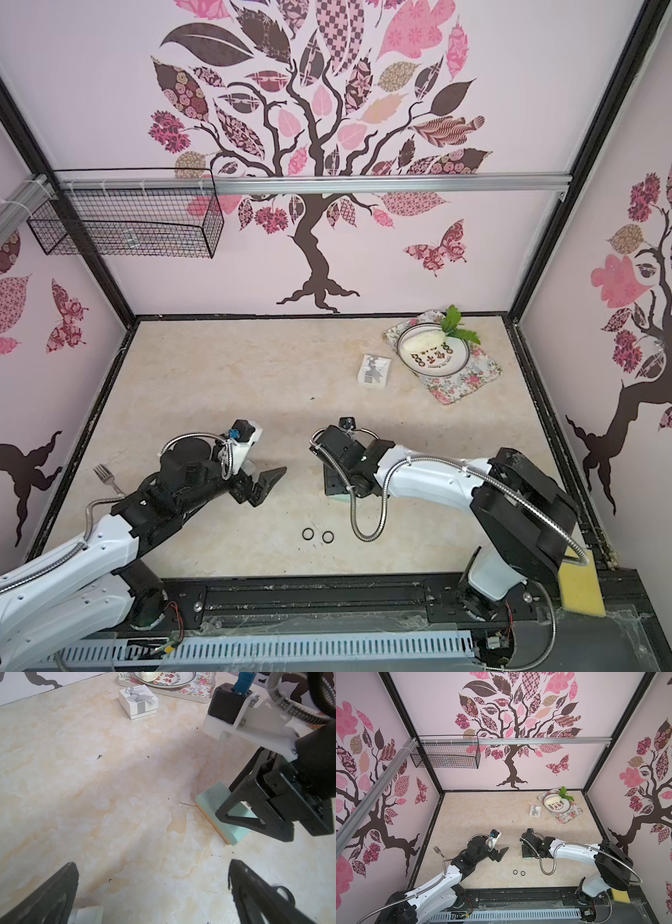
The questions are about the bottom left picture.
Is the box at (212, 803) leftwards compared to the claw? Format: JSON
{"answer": false}
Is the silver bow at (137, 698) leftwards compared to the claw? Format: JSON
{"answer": true}
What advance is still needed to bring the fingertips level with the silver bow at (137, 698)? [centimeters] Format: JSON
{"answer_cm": 35}
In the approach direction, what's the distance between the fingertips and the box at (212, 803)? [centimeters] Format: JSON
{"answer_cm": 14}
